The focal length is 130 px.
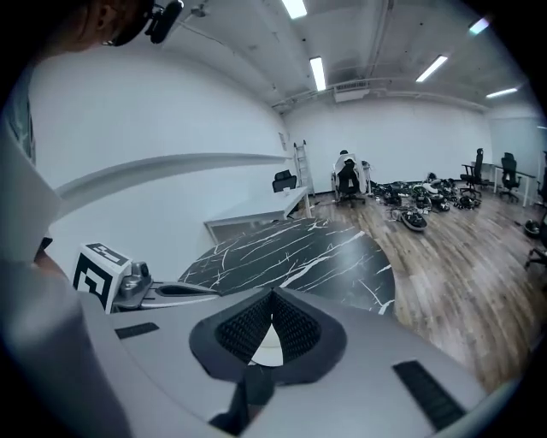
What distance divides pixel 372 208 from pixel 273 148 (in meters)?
2.544

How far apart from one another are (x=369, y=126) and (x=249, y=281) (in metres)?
4.731

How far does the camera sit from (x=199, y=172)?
4.252 feet

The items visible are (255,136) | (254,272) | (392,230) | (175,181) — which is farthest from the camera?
(255,136)

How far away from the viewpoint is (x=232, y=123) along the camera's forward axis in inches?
65.48

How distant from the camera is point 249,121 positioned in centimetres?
204.9

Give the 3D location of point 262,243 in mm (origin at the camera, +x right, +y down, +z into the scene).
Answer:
(-54, 100, 596)

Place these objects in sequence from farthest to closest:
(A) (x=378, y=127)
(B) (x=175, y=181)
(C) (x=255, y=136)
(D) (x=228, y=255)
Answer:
(A) (x=378, y=127) → (C) (x=255, y=136) → (B) (x=175, y=181) → (D) (x=228, y=255)

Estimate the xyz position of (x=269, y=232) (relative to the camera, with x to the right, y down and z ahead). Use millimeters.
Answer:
(-25, 56, 698)

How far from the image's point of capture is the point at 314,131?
3.502 m

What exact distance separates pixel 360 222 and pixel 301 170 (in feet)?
9.607

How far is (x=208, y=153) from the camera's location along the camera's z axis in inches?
50.40

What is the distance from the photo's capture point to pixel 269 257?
473 millimetres

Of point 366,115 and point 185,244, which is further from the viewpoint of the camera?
point 366,115

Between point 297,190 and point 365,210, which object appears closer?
point 297,190

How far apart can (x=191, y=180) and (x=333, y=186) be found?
12.844ft

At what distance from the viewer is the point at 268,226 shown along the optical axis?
2.580ft

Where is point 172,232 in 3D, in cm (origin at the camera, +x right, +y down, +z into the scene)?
(-95.4, 9.5, 102.4)

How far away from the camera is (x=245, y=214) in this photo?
1100 mm

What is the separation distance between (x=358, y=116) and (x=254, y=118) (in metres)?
3.092

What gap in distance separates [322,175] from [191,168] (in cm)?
378.3

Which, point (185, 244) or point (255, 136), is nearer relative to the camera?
point (185, 244)

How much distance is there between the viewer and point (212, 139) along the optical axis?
1371mm
